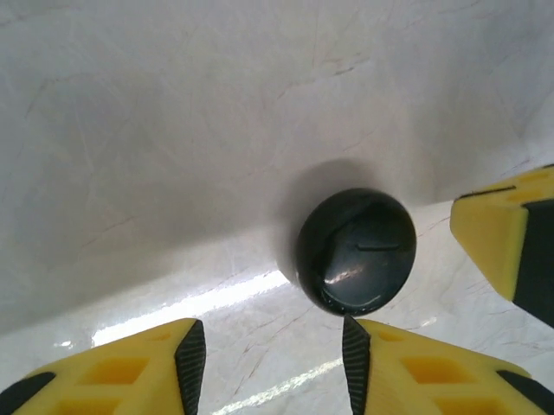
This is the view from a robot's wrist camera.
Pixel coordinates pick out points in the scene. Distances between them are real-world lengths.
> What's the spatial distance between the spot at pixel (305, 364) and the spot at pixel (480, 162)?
12.6cm
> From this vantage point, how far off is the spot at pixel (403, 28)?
12.7cm
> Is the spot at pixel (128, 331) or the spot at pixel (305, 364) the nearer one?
the spot at pixel (128, 331)
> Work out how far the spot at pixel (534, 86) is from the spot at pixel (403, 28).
9.0cm
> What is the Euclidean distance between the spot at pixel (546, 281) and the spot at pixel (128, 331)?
13.4cm
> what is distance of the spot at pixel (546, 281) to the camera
10.6cm
